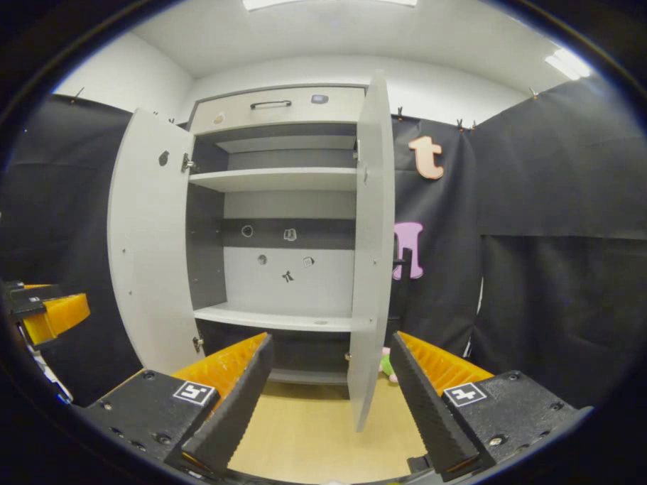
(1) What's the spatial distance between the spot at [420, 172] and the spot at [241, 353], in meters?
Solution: 1.071 meters
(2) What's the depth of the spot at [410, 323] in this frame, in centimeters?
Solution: 94.2 centimeters
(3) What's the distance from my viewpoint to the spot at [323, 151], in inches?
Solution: 28.6 inches
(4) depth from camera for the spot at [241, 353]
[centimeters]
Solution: 11.5 centimeters
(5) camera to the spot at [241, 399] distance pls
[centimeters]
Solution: 7.5 centimeters
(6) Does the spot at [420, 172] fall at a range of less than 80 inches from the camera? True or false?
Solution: true
